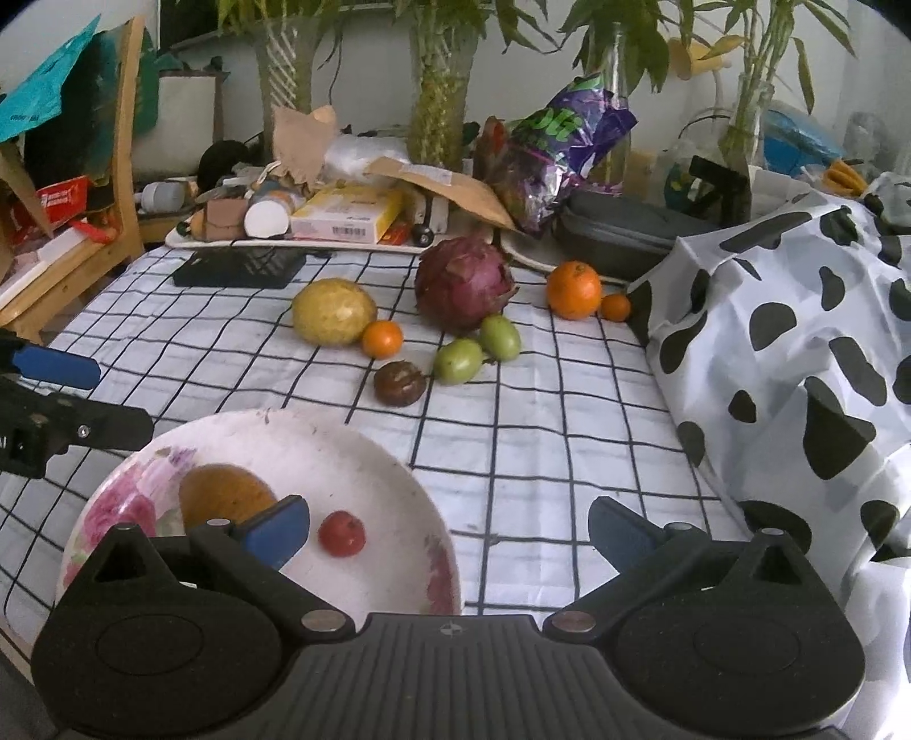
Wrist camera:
Q1. If the camera image is displayed rotated a half-turn, which side, left or right, would the yellow round fruit located at column 333, row 311 be on relative to the large orange located at column 574, row 289?
A1. right

Q2. If a cloth is pulled across the picture starting from the left edge, which gets covered first: the yellow round fruit located at column 333, row 311 or the large orange located at column 574, row 289?
A2. the yellow round fruit

